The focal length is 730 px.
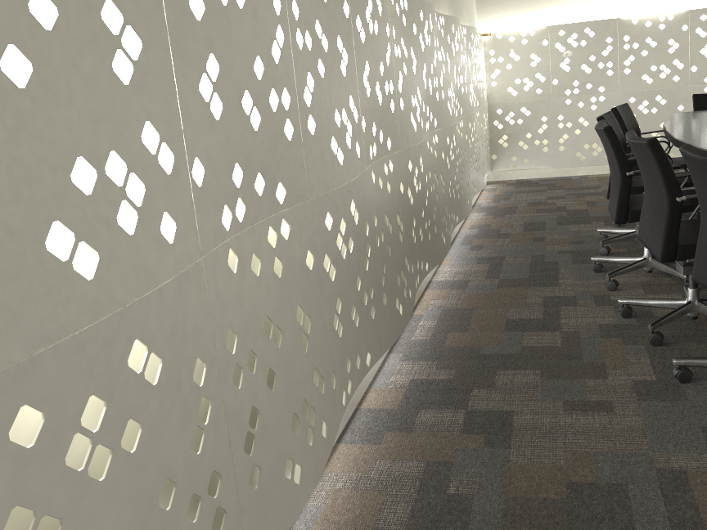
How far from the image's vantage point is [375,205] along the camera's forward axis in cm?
252

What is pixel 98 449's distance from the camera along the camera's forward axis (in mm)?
1084

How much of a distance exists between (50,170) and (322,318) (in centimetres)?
109

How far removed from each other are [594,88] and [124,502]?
639 centimetres

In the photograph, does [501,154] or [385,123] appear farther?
[501,154]

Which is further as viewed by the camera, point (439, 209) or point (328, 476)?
point (439, 209)

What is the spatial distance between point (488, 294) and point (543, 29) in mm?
3980

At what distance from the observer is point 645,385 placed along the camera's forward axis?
7.62 ft

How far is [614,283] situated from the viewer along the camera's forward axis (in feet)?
10.8

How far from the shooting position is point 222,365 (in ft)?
4.41

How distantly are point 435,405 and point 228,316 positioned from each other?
114 cm

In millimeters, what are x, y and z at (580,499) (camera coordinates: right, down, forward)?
(551, 568, 1759)

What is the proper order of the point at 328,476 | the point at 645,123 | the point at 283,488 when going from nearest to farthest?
the point at 283,488 → the point at 328,476 → the point at 645,123

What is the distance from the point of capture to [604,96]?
6561 mm

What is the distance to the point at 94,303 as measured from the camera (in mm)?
952

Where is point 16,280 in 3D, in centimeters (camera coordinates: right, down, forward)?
(-38, 2, 83)

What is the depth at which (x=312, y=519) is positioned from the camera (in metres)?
1.80

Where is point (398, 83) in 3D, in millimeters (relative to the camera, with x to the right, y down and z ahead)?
(204, -815, 3243)

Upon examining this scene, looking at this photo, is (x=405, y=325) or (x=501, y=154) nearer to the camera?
(x=405, y=325)

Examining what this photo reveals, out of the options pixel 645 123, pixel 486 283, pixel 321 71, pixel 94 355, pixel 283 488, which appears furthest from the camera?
pixel 645 123

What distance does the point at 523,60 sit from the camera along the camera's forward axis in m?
6.65

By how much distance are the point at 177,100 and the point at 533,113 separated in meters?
5.98

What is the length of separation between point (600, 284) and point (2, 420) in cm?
306
